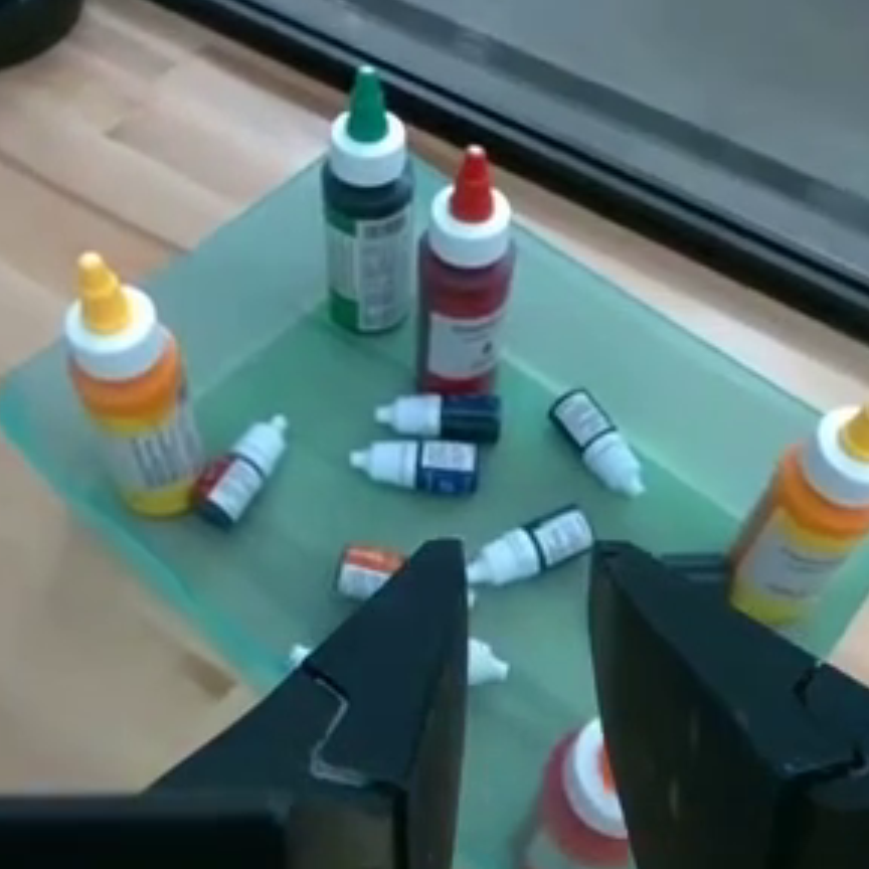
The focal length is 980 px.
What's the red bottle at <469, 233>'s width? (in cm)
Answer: The red bottle at <469, 233>: about 3.3 centimetres.
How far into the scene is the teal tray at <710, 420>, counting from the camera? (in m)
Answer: Depth: 0.413 metres.
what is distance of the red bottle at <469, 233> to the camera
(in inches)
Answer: Close to 13.0 inches.
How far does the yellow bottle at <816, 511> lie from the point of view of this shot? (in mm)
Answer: Roughly 302 millimetres from the viewpoint.
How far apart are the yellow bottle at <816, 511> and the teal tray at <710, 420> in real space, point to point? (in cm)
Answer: About 11.5 centimetres, straight-line.
